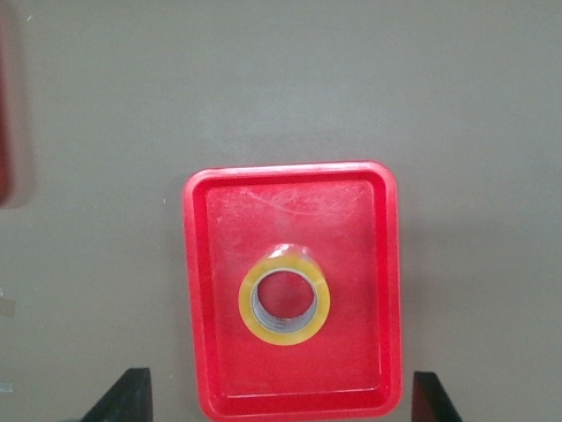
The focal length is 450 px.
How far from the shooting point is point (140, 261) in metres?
0.596

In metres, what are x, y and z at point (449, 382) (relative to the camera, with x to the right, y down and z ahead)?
(0.230, 0.233, 0.583)

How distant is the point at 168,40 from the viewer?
57.1cm

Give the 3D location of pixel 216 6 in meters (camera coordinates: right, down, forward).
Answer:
(-0.079, -0.255, 0.564)

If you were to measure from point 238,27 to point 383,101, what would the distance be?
204 millimetres

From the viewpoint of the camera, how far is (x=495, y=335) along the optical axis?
574 millimetres

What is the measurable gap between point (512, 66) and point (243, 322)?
481 millimetres

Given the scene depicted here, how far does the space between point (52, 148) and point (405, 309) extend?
0.503 m

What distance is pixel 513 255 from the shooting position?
56.4 centimetres

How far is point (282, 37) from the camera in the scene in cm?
56.2

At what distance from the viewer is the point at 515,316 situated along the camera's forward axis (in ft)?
1.872

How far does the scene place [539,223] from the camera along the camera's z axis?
55.9 cm

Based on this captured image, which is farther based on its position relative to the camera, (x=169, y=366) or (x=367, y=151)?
(x=169, y=366)

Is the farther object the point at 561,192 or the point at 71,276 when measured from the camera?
the point at 71,276

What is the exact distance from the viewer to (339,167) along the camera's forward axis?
0.545 meters

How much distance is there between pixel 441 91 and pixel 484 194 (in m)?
0.145

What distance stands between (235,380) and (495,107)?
496 mm

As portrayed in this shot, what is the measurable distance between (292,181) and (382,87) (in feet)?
0.538

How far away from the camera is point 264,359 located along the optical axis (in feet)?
1.951

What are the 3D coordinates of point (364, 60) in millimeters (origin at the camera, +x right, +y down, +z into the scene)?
(106, -190, 558)

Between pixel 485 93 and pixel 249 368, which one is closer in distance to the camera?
pixel 485 93
